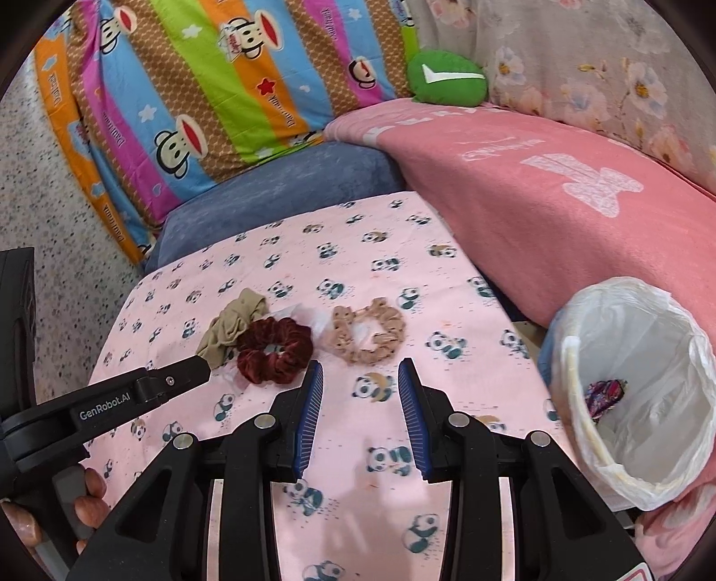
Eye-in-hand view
The range from the camera to the green plush @ [448, 78] is 84.6 cm.
Between the pink blanket @ [560, 201] and the tan scrunchie @ [367, 335], the one that lies farther from the camera is the pink blanket.
Of the red scrunchie @ [273, 351] and the striped monkey-print pillow @ [202, 90], nearest the camera position is the red scrunchie.
The 3D distance between the tan scrunchie @ [367, 335] and the striped monkey-print pillow @ [202, 90] comes to 93.9 cm.
From the viewpoint of this photo, pixel [206, 235] is 59.7 cm away.
